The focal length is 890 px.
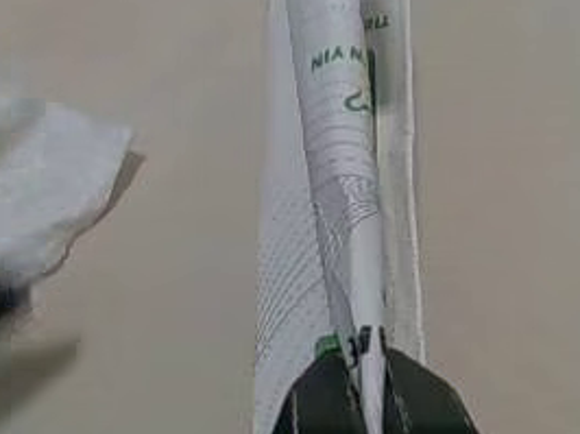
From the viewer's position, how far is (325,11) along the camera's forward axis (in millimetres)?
131

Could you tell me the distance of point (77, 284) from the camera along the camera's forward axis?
0.642ft

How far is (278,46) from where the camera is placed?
0.153 metres

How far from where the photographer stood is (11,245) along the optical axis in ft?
0.669

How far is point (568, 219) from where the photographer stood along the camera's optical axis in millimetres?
188

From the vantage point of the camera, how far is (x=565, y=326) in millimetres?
171

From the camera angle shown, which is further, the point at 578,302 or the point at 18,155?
the point at 18,155

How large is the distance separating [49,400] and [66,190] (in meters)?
0.055

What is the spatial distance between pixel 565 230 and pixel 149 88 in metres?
0.112

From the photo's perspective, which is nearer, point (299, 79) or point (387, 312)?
point (387, 312)

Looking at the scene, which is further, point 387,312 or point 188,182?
point 188,182

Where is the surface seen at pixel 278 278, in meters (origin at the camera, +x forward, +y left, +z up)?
(0.128, 0.002, -0.009)

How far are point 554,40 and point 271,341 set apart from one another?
13.5cm

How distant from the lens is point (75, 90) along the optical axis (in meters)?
0.239

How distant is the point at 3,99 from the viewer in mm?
242

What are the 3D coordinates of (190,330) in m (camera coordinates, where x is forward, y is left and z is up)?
(0.184, 0.021, -0.024)

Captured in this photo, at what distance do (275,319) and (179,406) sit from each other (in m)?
0.058

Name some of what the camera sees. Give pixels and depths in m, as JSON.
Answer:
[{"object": "wrapper", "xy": [334, 77], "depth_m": 0.124}]
